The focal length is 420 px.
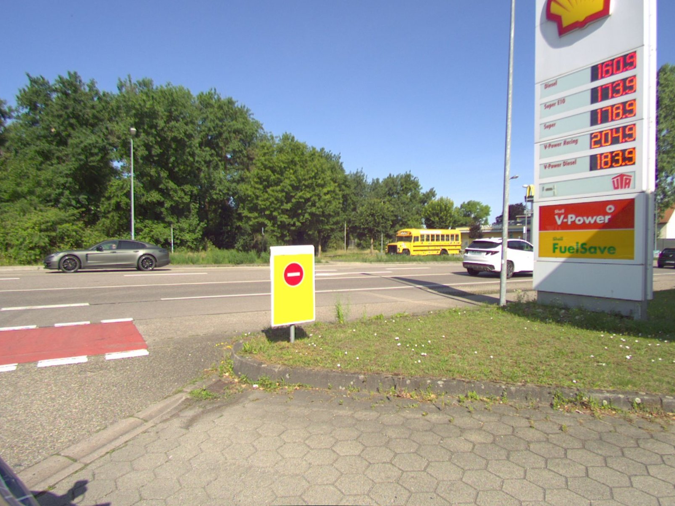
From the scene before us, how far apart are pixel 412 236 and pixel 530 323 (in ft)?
107

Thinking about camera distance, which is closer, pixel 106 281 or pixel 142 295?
pixel 142 295

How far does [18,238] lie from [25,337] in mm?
22978

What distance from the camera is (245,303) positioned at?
9.53 m

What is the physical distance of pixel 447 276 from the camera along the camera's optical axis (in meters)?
17.8

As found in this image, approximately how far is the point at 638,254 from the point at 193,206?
33.2 meters

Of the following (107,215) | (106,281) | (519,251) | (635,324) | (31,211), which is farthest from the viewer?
(107,215)

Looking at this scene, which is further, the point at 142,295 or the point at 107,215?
the point at 107,215

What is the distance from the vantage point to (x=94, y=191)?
34020mm

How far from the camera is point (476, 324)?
279 inches

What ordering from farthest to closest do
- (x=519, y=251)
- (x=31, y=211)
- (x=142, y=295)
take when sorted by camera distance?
(x=31, y=211) → (x=519, y=251) → (x=142, y=295)

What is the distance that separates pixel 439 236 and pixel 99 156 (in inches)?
1178

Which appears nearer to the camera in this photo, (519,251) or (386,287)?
(386,287)

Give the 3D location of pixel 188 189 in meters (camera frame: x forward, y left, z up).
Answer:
(34.60, 12.42, 5.17)

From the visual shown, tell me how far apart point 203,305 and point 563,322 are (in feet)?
23.1

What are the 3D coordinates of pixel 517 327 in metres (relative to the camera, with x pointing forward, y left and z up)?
(6.93, -2.91, -1.17)

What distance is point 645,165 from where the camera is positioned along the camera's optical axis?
725 cm

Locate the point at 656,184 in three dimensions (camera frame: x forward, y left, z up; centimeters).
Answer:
(743, -548, 114)

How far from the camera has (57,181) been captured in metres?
27.9

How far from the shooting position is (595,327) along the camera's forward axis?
23.7 feet

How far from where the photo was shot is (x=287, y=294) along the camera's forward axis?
36.0ft

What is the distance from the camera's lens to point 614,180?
7.68 meters

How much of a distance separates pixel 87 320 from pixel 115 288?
4.61 meters
